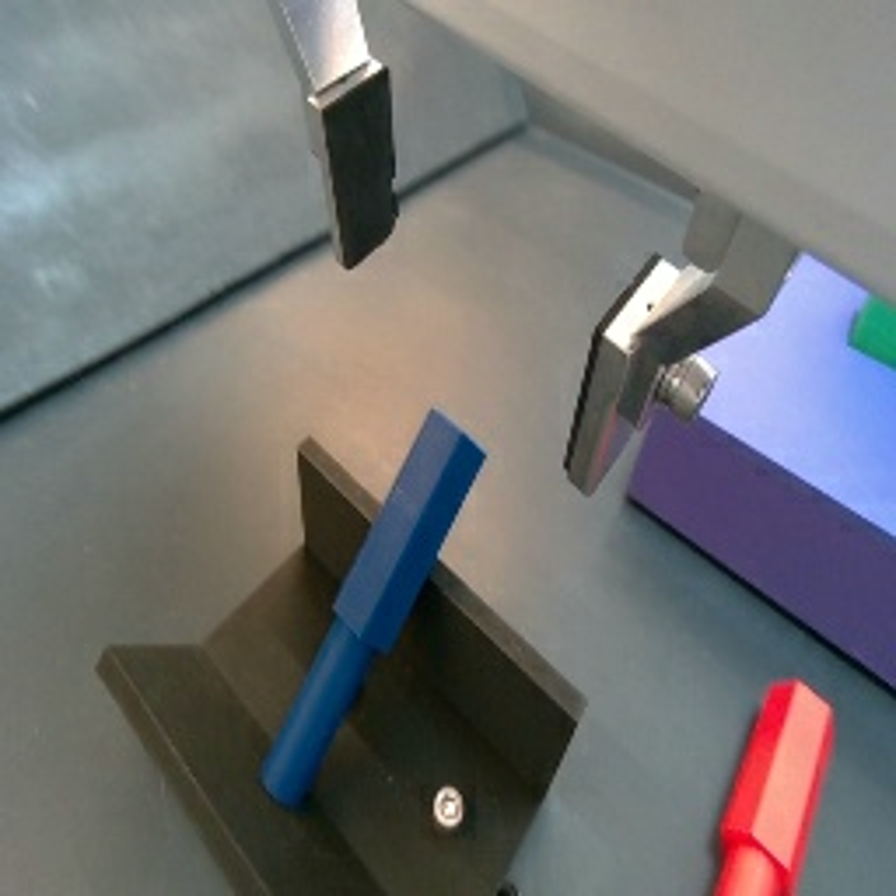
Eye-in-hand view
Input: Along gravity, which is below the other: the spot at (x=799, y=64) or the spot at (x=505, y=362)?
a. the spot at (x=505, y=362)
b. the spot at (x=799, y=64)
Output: a
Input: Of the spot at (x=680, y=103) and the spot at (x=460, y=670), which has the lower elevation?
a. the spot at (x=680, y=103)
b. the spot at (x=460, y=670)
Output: b
